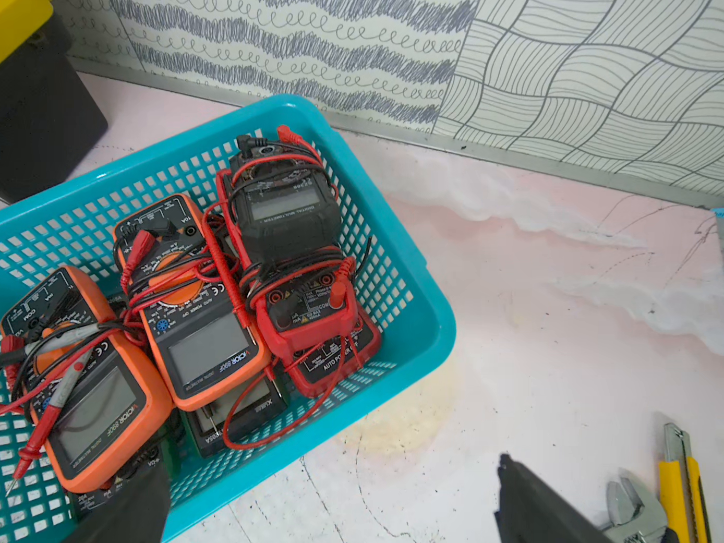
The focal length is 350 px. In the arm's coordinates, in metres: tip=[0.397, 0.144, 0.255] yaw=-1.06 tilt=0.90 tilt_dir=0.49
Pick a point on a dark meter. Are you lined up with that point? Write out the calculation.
Dark meter: pixel (284, 203)
Spot straight below the gripper: (319, 467)
Offset right in the image ≈ -0.028 m
Offset up in the image ≈ 0.151 m
Image right, in the arm's axes = (cos(yaw), sin(yaw)) = (cos(-1.06), sin(-1.06)) = (0.489, -0.872)
Image up, in the arm's axes = (-sin(yaw), cos(yaw)) = (0.872, 0.489)
Move = offset right * image right + offset up * image up = -0.028 * (0.489, -0.872) + 0.151 * (0.872, 0.489) = (0.118, 0.098) m
Target = tip + move = (0.397, 0.144) + (0.118, 0.098) = (0.515, 0.242) m
Length of the move = sqrt(0.118^2 + 0.098^2) = 0.153 m
Lined up (within 0.02 m)? 0.153 >= 0.02, so no
